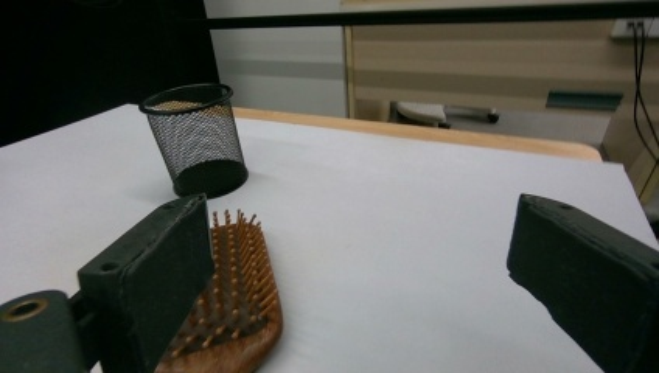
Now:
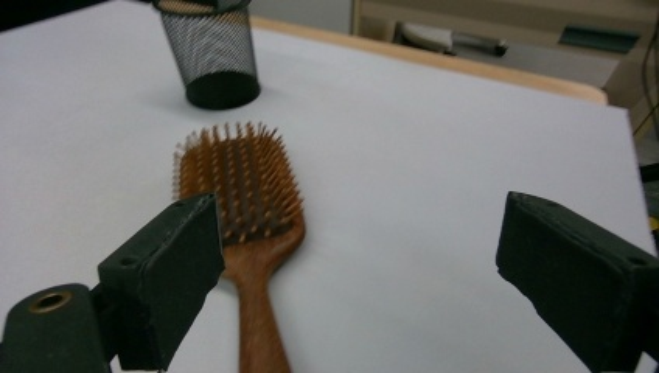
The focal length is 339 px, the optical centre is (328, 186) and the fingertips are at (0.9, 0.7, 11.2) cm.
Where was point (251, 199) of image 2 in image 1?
[218, 295]
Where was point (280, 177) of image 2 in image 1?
[254, 267]
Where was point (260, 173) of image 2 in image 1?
[232, 264]
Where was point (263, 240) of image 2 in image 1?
[232, 341]
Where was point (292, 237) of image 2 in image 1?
[266, 335]
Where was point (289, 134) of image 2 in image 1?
[272, 218]
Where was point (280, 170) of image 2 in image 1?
[255, 259]
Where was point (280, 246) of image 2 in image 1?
[251, 347]
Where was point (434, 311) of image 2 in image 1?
out of view
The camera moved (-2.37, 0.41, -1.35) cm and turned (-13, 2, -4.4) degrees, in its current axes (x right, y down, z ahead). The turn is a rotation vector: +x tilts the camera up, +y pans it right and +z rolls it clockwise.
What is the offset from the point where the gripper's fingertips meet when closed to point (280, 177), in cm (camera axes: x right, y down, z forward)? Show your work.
Match in image 1: (254, 267)
Lens distortion: small
Corrected for the turn = (254, 267) rotated by (13, -2, 4.4) degrees = (241, 183)
Shift in x = 241 - 280 = -39 px
Pixels from centre = 241 - 328 = -87 px
Depth = (focal length · move right - pixels from centre · move ahead) / shift = (339 · (-2.37) - (-87) · (-1.35)) / (-39) = (-803.43 - 117.45) / (-39) = -920.88 / (-39) = 23.6 cm
Right of the camera = (x - centre x) · depth / focal length = (280 - 328) · 23.6 / 339 = -3.3 cm
Down from the camera = (y - centre y) · depth / focal length = (177 - 186) · 23.6 / 339 = -0.6 cm
From the fingertips = (right, down, depth) - fingertips = (-3.3, -0.6, 23.6) - (0.9, 0.7, 11.2) = (-4.2, -1.3, 12.4) cm
Between the fingers? no
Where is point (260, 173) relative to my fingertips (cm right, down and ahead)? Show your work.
Match in image 1: (232, 264)
Lens distortion: small
Corrected for the turn = (232, 264) rotated by (13, -2, 4.4) degrees = (219, 178)
Shift in x = 219 - 260 = -41 px
Pixels from centre = 219 - 328 = -109 px
Depth = (focal length · move right - pixels from centre · move ahead) / shift = (339 · (-2.37) - (-109) · (-1.35)) / (-41) = (-803.43 - 147.15) / (-41) = -950.58 / (-41) = 23.2 cm
Right of the camera = (x - centre x) · depth / focal length = (260 - 328) · 23.2 / 339 = -4.7 cm
Down from the camera = (y - centre y) · depth / focal length = (173 - 186) · 23.2 / 339 = -0.9 cm
From the fingertips = (right, down, depth) - fingertips = (-4.7, -0.9, 23.2) - (0.9, 0.7, 11.2) = (-5.6, -1.6, 12.0) cm
Between the fingers? no
